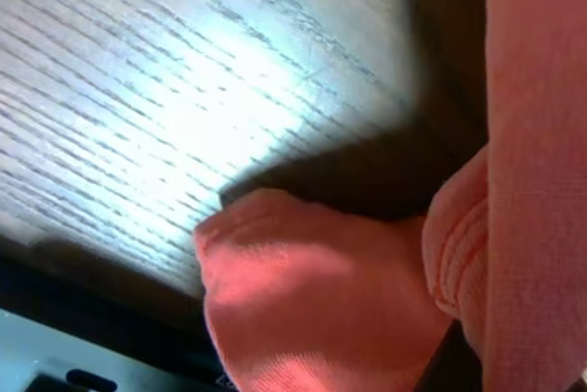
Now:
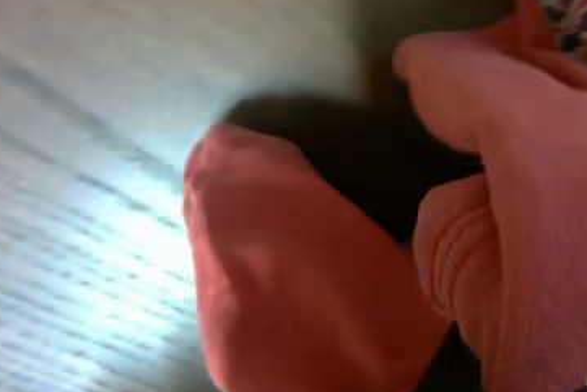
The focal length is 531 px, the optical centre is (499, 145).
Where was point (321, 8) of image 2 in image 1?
out of view
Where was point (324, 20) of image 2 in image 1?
out of view
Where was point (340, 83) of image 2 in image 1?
out of view
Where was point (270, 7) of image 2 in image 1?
out of view
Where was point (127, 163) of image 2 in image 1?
out of view
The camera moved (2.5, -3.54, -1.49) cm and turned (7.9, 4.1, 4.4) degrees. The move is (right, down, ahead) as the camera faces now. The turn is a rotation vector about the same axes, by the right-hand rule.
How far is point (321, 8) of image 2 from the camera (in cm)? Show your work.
In image 1: out of view, so can't triangulate
Depth by eye ≈ 20.2 cm
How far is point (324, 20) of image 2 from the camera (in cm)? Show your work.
In image 1: out of view, so can't triangulate
Depth by eye ≈ 20.3 cm
